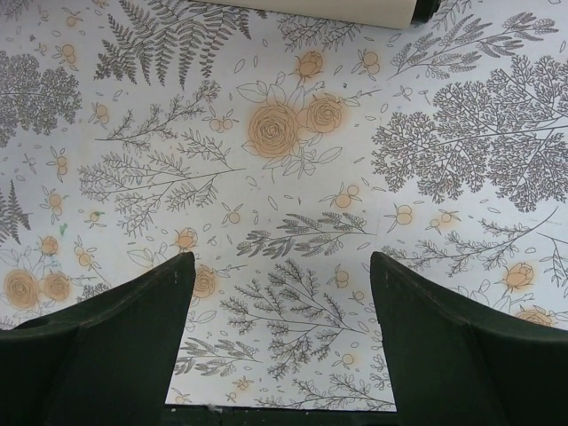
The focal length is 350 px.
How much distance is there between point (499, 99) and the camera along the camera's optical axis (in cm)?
24.3

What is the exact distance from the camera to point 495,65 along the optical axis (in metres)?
0.24

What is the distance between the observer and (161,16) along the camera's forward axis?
0.28m

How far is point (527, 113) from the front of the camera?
0.24 meters

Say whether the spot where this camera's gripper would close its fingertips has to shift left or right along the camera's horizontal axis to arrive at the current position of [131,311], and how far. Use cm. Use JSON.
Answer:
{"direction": "left", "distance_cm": 3.8}

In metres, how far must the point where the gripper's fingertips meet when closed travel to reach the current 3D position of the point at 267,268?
0.14

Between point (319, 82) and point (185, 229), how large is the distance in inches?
6.34

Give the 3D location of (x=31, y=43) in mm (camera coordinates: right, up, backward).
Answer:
(-223, 153, -304)

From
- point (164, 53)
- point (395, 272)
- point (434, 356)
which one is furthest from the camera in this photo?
point (164, 53)

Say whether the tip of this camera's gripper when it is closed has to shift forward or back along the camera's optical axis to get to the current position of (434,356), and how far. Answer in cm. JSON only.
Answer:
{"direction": "back", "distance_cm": 6.3}

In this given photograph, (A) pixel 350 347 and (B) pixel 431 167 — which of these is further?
(A) pixel 350 347

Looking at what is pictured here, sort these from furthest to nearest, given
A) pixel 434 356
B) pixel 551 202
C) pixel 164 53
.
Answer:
pixel 164 53 → pixel 551 202 → pixel 434 356

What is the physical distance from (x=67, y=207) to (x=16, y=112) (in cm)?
9.9

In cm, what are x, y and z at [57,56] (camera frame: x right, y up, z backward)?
(-19.8, 14.0, -30.1)

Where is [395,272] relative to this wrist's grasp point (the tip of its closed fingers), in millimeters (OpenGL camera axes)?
(39, 0, 32)

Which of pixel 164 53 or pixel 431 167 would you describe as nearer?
pixel 431 167

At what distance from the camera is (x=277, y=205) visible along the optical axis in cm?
28.0

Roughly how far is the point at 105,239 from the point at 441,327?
304mm

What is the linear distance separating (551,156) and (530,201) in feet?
0.11

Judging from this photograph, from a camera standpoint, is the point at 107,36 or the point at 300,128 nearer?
the point at 300,128

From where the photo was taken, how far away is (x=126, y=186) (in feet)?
0.99

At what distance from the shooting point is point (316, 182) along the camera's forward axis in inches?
10.72

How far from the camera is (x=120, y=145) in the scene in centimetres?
29.9

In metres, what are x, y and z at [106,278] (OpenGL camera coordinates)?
(-0.163, -0.056, -0.316)

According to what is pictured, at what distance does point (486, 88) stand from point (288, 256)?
0.19 metres

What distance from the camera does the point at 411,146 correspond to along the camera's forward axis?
0.26 m

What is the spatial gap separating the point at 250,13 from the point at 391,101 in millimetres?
128
